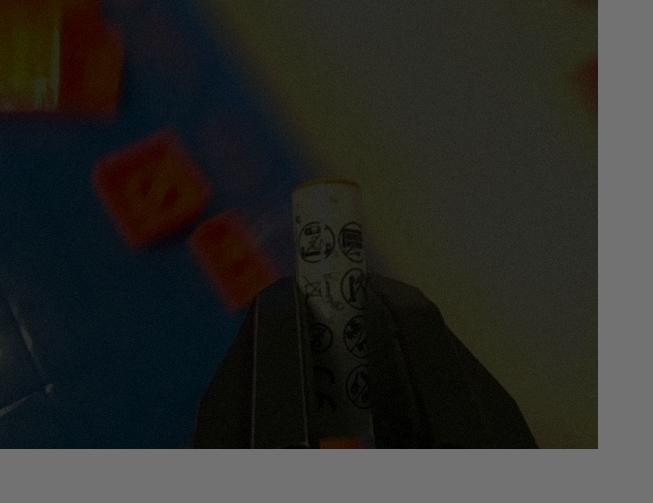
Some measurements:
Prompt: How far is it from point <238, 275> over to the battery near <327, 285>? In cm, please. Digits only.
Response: 9.9

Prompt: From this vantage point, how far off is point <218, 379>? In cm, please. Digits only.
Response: 6.9

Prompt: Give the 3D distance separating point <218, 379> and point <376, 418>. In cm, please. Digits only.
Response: 2.8

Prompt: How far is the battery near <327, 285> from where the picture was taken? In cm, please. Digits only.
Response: 9.5

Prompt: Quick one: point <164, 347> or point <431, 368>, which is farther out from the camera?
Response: point <164, 347>

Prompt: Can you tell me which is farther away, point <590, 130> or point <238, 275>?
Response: point <590, 130>

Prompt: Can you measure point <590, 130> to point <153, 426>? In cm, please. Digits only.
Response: 25.2

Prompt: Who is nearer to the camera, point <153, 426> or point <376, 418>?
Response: point <376, 418>

